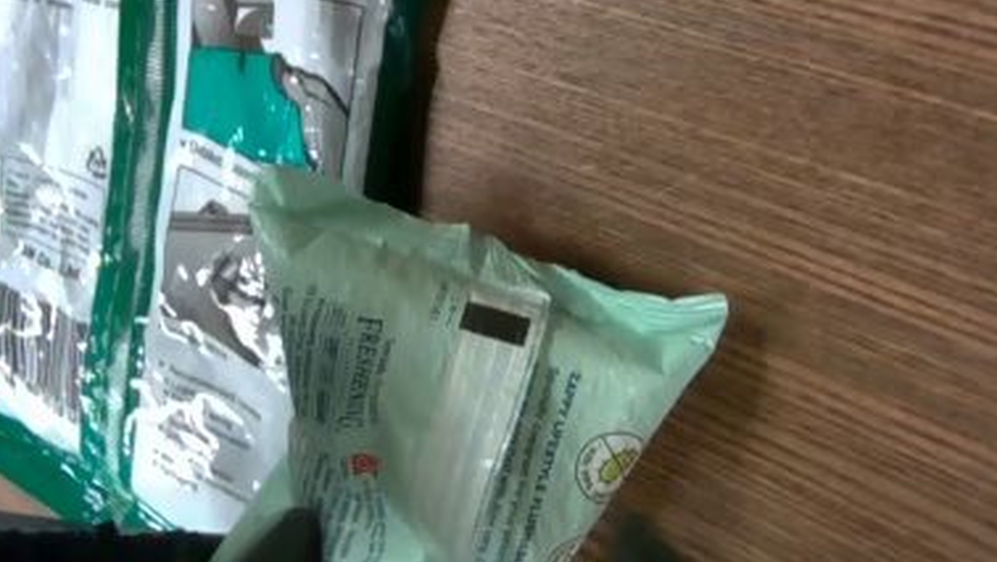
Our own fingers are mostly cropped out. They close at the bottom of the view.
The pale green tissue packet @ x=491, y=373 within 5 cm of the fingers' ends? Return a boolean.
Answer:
true
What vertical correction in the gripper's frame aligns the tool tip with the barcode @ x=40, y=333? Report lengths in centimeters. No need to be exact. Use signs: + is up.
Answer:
-5
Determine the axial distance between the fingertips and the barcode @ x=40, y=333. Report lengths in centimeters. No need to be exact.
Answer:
13
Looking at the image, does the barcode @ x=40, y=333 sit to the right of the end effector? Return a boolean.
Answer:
false
